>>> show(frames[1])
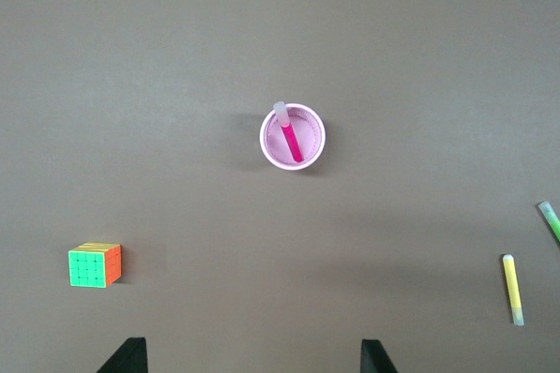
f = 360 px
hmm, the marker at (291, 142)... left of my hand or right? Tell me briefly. Pretty sure it's right.
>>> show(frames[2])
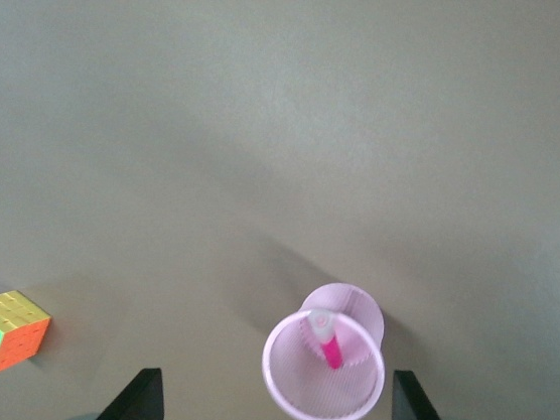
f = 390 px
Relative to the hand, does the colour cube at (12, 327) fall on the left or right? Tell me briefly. Pretty sure it's left.
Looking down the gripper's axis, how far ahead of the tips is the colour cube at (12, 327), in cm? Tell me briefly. Approx. 24.9 cm.
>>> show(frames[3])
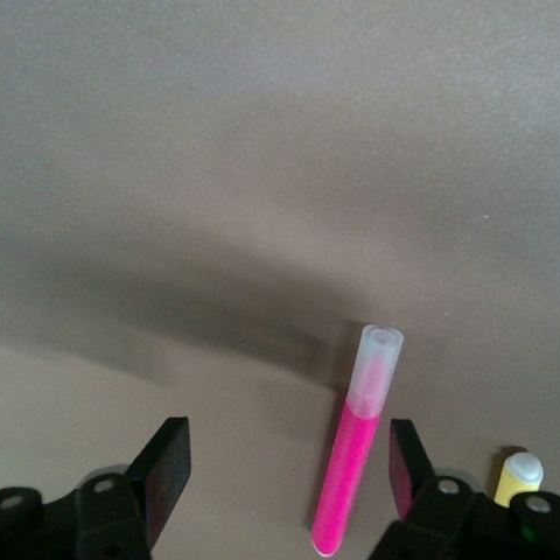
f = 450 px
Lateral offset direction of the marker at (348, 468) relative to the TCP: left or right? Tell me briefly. The marker at (348, 468)? right.
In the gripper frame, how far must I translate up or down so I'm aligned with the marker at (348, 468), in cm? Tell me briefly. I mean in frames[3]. Approximately 1.7 cm down.
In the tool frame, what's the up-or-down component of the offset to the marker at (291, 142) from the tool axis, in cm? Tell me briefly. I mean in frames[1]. 15.0 cm up in the wrist view.
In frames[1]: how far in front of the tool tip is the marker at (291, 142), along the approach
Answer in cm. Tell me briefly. 38.7 cm in the pointing direction.
